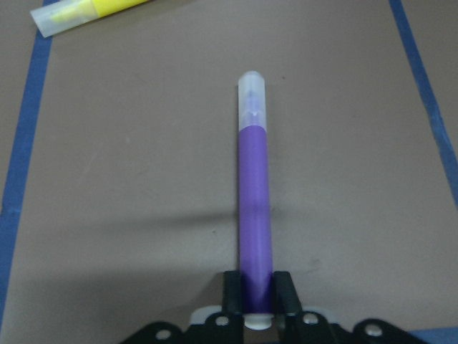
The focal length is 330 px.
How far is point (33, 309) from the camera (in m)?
0.150
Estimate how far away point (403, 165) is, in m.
0.194
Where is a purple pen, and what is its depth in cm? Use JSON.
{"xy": [253, 166], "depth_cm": 17.3}
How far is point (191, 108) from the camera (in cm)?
19.6
